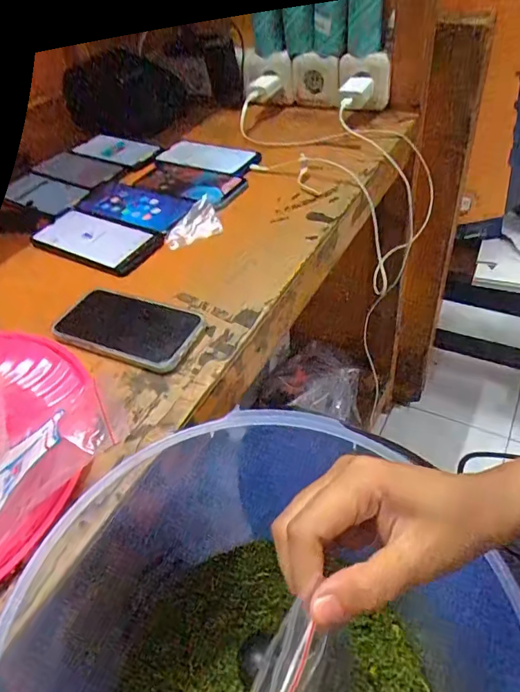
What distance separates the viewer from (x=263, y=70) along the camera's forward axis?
32.38 inches

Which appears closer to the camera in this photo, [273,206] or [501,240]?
[273,206]

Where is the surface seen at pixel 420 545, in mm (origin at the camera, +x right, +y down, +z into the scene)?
(69, 85, 201)

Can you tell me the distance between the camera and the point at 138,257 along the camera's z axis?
1.808ft

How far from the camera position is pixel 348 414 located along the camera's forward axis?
1.10m

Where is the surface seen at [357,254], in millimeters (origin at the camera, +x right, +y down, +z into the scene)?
(193, -182, 933)

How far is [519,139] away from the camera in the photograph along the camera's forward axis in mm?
872

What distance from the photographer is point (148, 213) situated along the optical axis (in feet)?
1.98

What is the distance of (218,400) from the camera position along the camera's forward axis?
422mm

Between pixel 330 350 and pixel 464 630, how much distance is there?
917mm

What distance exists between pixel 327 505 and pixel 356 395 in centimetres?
91.5

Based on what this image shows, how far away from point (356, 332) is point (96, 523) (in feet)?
3.07

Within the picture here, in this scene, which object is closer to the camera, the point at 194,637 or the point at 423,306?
the point at 194,637

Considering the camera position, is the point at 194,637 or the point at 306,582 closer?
the point at 306,582

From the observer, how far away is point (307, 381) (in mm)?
1128

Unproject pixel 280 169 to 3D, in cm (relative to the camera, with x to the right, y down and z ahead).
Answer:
(2.9, -24.8, 65.8)

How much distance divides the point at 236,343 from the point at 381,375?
2.695 ft

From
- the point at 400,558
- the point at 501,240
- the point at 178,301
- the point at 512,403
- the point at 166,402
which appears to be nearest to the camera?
the point at 400,558

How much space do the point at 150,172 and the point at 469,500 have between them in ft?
2.02

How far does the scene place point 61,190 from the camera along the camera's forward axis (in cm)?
66.6

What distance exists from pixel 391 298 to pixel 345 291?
11.1 cm

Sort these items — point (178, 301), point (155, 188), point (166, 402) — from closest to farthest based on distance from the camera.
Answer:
1. point (166, 402)
2. point (178, 301)
3. point (155, 188)

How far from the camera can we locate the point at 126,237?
0.57m
